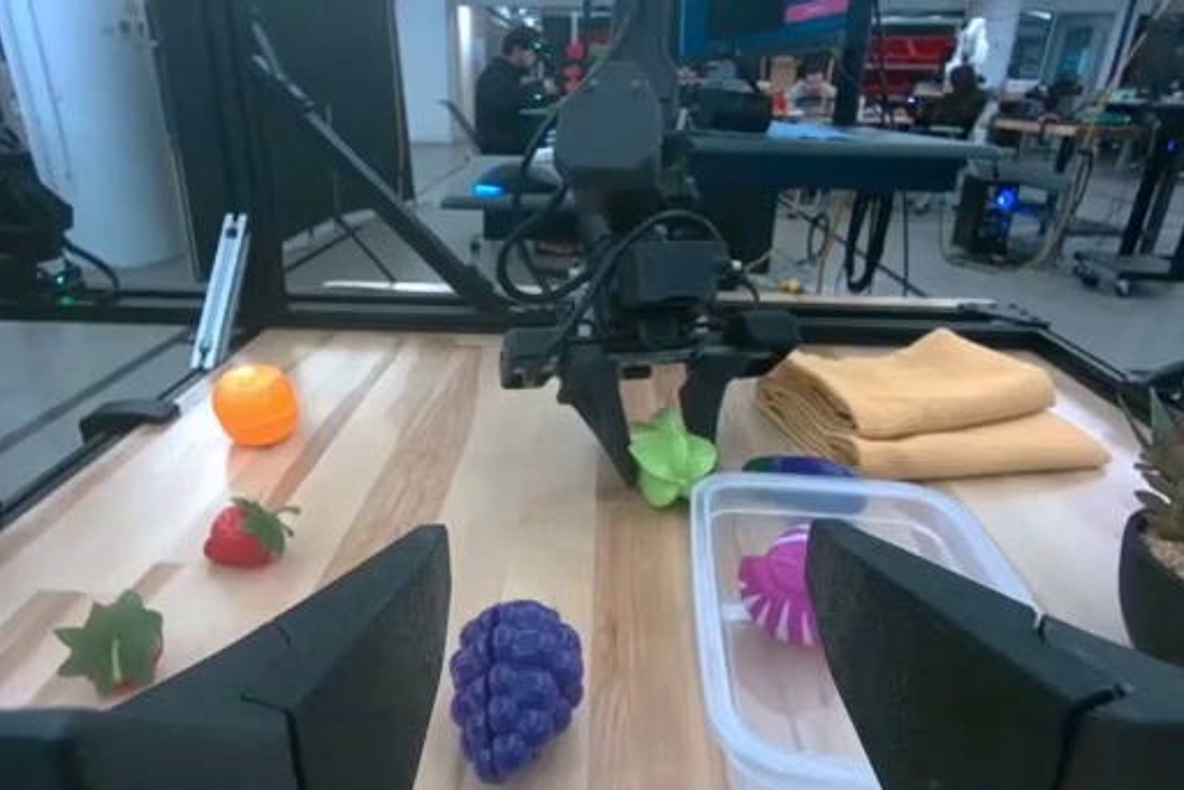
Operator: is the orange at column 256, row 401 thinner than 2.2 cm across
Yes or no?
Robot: no
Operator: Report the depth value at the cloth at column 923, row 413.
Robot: 48.7 cm
